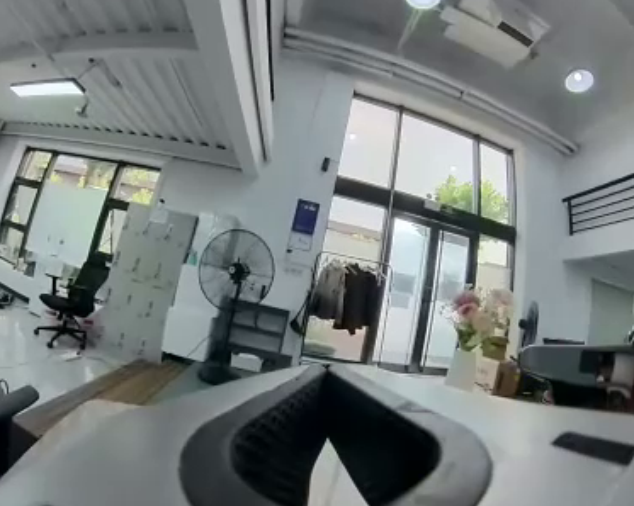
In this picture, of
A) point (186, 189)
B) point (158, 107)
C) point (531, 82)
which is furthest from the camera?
point (531, 82)

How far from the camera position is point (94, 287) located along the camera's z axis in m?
2.585

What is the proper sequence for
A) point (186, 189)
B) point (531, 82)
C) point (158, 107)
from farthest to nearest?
point (531, 82)
point (186, 189)
point (158, 107)

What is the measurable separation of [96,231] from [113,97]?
6.570 feet

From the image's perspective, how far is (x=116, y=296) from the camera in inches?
100.09

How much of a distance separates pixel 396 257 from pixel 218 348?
2759 mm

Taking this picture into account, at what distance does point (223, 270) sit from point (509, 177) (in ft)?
17.772

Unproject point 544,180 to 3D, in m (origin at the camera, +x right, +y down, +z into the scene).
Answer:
(4.582, -1.416, 4.015)

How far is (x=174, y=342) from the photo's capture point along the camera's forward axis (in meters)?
2.513

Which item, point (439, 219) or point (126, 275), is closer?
point (126, 275)

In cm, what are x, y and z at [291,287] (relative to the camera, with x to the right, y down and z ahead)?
(-32.2, 44.1, 321.0)

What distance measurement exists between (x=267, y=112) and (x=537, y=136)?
17.385 ft

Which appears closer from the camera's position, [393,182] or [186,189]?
[186,189]

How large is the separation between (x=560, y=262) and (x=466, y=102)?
351.0 centimetres

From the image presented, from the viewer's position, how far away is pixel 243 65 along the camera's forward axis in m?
1.657

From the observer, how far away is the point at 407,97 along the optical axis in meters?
3.897

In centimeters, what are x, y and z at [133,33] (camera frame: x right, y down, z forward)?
(-146.5, -171.7, 136.9)

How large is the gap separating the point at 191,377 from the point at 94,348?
1.498m

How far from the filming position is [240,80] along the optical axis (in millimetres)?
1707

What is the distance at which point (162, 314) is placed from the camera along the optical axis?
8.450 ft

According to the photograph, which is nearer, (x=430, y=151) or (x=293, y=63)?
(x=293, y=63)

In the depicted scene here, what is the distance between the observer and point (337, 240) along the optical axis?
3645mm

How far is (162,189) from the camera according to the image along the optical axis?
10.375 feet
